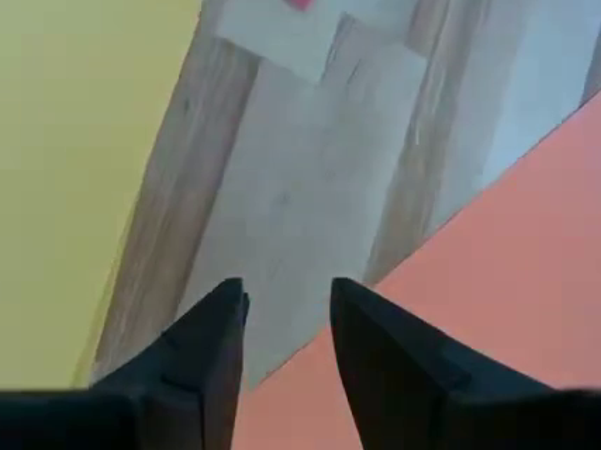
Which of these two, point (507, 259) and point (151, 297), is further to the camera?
point (507, 259)

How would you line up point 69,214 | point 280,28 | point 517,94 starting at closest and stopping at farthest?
point 69,214 < point 280,28 < point 517,94

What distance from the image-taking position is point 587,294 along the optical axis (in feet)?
0.839

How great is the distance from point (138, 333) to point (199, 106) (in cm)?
8.5

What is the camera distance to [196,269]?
0.543ft

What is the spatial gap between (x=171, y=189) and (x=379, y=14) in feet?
0.379

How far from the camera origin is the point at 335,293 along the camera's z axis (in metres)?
0.103

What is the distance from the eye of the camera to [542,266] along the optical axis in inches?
9.50

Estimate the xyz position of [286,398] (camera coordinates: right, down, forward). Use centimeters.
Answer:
(-0.6, 7.0, 18.4)

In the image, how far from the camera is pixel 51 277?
14.1 centimetres

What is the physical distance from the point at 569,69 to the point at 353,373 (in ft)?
0.738

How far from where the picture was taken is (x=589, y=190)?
9.97 inches

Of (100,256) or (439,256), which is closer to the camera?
(100,256)

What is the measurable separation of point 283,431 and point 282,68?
14.4 centimetres

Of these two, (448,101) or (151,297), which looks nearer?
(151,297)

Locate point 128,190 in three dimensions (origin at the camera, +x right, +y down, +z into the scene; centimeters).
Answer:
(-5.9, -1.2, 15.1)

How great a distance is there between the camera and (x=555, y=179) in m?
0.243

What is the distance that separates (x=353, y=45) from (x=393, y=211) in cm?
7.1

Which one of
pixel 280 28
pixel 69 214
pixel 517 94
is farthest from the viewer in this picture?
pixel 517 94

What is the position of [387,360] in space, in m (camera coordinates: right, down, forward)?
(0.014, 0.022, 0.076)

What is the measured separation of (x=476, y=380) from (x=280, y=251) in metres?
0.121

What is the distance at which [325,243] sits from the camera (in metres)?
0.189

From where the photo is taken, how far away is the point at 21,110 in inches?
5.35
